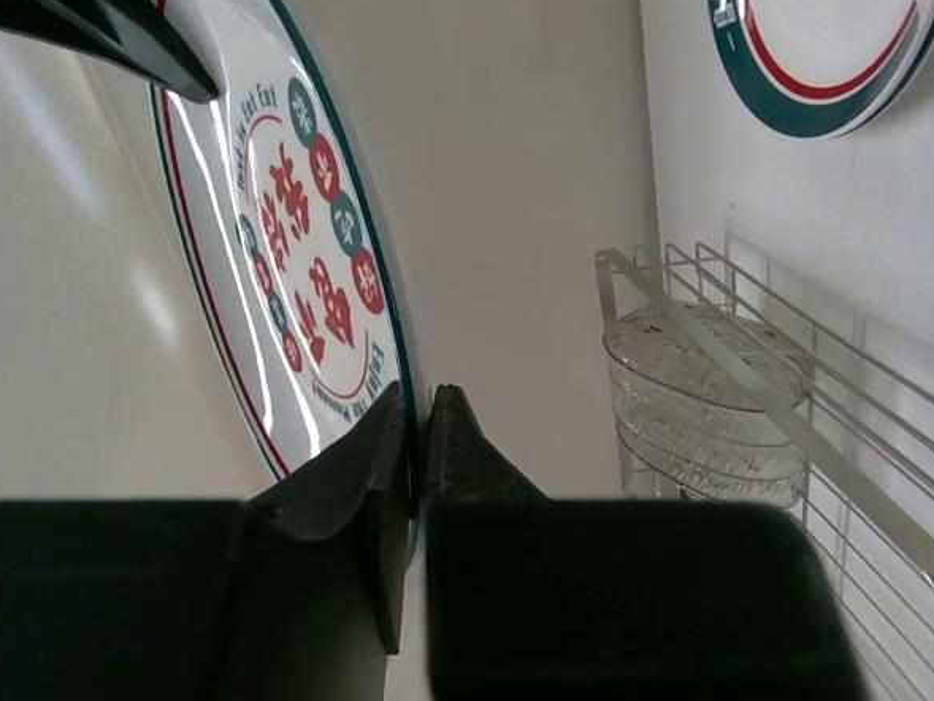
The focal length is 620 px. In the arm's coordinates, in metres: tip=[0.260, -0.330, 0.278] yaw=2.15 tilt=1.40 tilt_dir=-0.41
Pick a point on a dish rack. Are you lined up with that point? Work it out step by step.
Dish rack: at (880, 509)
Going straight down, the gripper lands: right of the picture
Error right in the picture ≈ 0.080 m (measured in the arm's xy plane; from this camera angle, the point appears left of the landing spot)
Error up in the picture ≈ -0.105 m
Picture right, in the arm's axes = (cos(yaw), sin(yaw)) = (cos(2.15), sin(2.15)) = (-0.547, 0.837)
Picture up, in the arm's axes = (-sin(yaw), cos(yaw)) = (-0.837, -0.547)
Move = error right × picture right + error up × picture up = 0.080 × (-0.547, 0.837) + (-0.105) × (-0.837, -0.547) = (0.044, 0.124) m
New position = tip + move = (0.260, -0.330) + (0.044, 0.124) = (0.304, -0.206) m
Length of the move = √(0.044² + 0.124²) = 0.132 m
Lined up (within 0.02 m)? 0.132 ≥ 0.02, so no
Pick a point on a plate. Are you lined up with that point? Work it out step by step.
Plate: at (828, 26)
Going straight down, the gripper lands: right of the picture
Error right in the picture ≈ -0.155 m
Error up in the picture ≈ -0.166 m
Picture right, in the arm's axes = (cos(yaw), sin(yaw)) = (cos(2.15), sin(2.15)) = (-0.547, 0.837)
Picture up, in the arm's axes = (-sin(yaw), cos(yaw)) = (-0.837, -0.547)
Move = error right × picture right + error up × picture up = -0.155 × (-0.547, 0.837) + (-0.166) × (-0.837, -0.547) = (0.224, -0.039) m
New position = tip + move = (0.260, -0.330) + (0.224, -0.039) = (0.484, -0.369) m
Length of the move = √(0.224² + (-0.039)²) = 0.227 m
Lined up (within 0.02 m)? 0.227 ≥ 0.02, so no
